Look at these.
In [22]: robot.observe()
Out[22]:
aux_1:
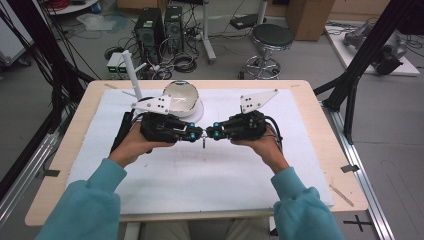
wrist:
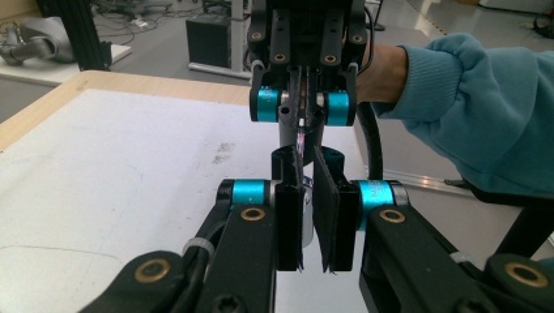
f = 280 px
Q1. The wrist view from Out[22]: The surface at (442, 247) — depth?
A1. Around 2.5 inches.

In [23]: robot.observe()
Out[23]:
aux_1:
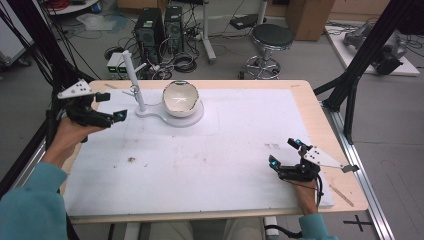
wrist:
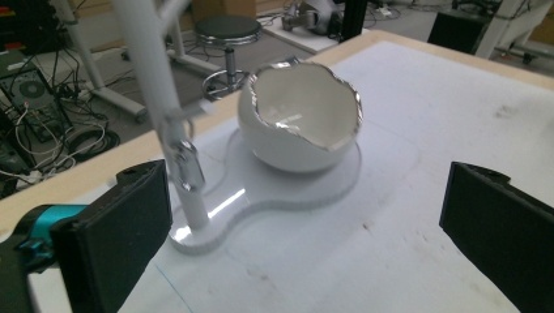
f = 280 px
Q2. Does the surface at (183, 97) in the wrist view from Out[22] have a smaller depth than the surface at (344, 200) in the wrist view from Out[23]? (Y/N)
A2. N.

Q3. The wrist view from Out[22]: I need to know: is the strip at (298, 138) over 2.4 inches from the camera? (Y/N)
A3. Y.

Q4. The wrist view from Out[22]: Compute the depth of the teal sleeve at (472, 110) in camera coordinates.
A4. Around 9.9 inches.

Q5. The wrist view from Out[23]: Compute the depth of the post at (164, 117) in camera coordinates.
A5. Around 7.2 inches.

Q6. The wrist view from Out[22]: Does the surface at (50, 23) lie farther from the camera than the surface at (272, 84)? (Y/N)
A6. Y.

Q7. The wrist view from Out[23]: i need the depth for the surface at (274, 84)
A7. Around 12.3 inches.

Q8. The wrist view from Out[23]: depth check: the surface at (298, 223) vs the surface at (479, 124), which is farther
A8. The surface at (479, 124).

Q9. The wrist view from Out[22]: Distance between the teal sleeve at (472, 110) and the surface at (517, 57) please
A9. Around 2.4 inches.

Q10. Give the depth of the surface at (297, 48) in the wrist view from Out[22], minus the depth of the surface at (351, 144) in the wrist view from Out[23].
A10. -5.0 inches.

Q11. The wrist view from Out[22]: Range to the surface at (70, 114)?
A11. Around 18.2 inches.

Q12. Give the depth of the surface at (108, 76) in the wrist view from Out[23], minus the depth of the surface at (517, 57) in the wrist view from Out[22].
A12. 61.4 inches.

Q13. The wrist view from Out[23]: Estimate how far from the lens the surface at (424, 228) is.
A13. Around 11.3 inches.

